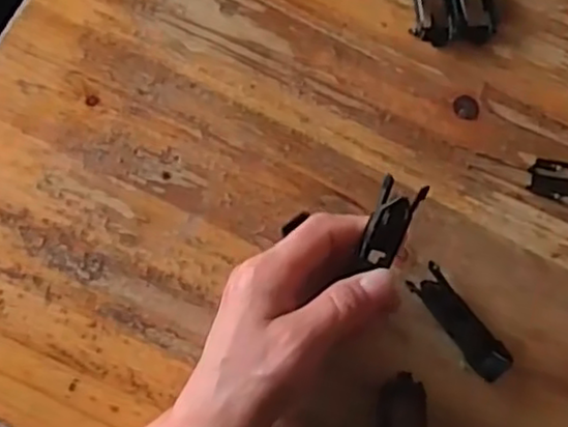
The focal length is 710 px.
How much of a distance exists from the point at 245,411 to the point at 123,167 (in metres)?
0.164

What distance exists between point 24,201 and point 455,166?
24.3 centimetres

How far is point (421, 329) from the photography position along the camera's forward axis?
1.255 ft

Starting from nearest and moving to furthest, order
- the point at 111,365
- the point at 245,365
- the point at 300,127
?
1. the point at 245,365
2. the point at 111,365
3. the point at 300,127

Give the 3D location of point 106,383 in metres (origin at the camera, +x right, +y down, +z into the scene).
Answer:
(-0.092, 0.088, 0.366)

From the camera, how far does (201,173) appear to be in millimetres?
397

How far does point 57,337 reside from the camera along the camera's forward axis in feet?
1.218

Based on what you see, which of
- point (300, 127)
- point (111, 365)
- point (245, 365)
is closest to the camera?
point (245, 365)

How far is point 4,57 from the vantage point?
40.5 centimetres

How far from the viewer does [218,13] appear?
42.1 centimetres

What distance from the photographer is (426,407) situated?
0.370 m

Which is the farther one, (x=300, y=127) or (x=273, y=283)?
(x=300, y=127)

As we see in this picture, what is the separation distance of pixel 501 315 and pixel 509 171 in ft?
0.274

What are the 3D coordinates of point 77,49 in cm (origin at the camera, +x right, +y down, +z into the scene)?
(-12.0, -9.5, 40.7)

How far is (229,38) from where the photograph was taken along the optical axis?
1.368 ft

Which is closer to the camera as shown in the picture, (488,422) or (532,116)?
(488,422)

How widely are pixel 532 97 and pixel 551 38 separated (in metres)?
0.040

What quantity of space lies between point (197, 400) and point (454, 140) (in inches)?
8.34

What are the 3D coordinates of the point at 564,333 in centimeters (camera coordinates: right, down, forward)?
(15.5, 6.6, 39.2)

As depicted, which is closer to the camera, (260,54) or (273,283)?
(273,283)

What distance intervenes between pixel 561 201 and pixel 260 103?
0.598 feet

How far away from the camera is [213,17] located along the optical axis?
1.378ft

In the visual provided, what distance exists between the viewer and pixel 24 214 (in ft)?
1.264
